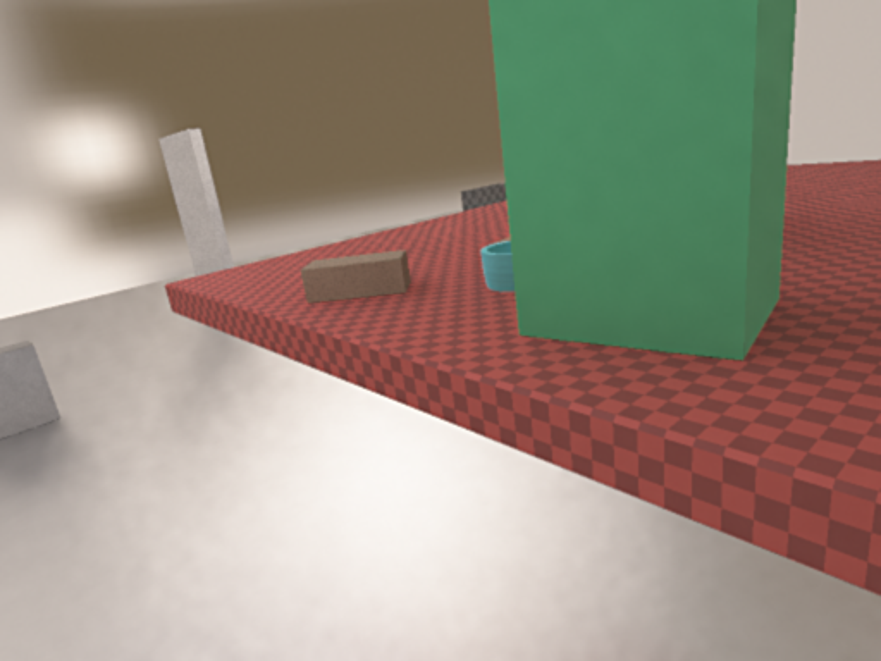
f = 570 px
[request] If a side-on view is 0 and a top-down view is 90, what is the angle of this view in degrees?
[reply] 18
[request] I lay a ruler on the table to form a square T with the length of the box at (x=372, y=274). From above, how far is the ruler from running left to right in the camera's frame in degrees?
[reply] 83
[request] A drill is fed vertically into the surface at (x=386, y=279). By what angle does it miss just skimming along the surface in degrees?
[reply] 0
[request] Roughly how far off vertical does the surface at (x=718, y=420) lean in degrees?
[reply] 90
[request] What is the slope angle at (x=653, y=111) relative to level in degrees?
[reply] 90
